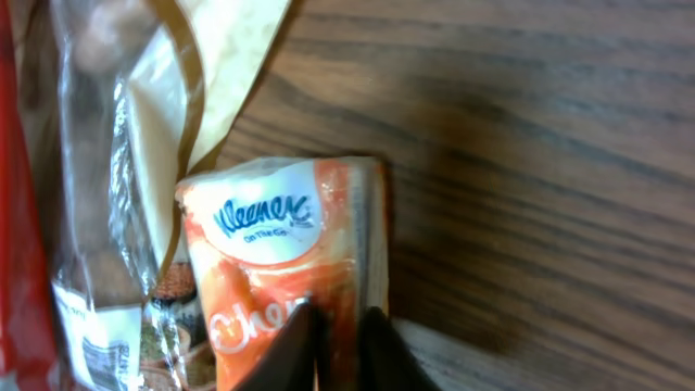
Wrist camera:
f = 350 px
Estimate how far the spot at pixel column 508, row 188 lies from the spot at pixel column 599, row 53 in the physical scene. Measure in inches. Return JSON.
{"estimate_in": 1.4}
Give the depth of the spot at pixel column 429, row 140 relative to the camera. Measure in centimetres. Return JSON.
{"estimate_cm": 9.4}
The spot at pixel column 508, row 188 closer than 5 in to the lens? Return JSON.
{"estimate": true}
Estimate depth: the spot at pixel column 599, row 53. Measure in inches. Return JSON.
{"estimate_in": 3.1}
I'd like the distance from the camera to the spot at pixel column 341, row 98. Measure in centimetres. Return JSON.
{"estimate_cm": 10.0}
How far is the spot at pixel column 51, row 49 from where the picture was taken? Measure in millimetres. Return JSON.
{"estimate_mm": 89}
